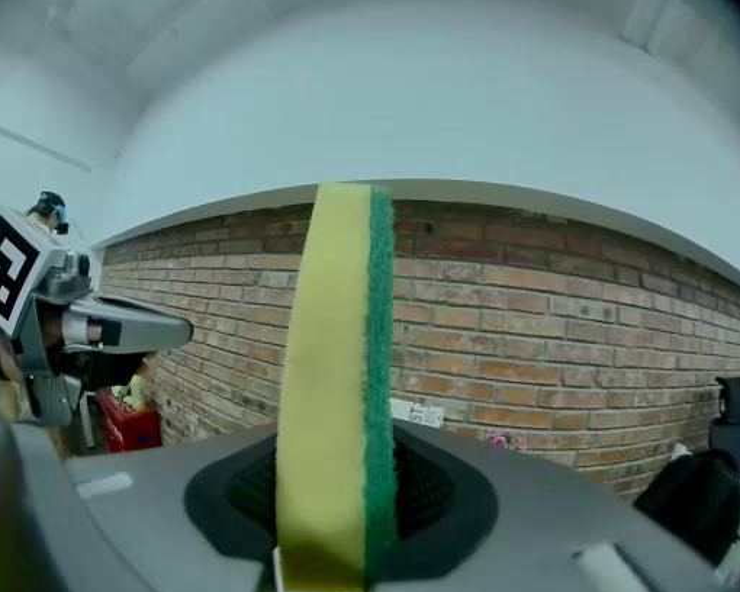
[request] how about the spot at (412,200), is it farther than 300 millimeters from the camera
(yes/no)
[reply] yes
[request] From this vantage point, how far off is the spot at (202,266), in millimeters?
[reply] It's roughly 742 millimeters from the lens.
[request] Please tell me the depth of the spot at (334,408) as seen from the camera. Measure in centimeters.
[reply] 7.6 centimeters from the camera.
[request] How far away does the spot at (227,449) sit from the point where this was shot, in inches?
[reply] I'd say 2.3 inches.
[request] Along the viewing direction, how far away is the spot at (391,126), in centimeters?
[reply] I'd estimate 49.3 centimeters.
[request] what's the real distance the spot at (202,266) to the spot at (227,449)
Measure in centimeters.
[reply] approx 94.1 centimeters
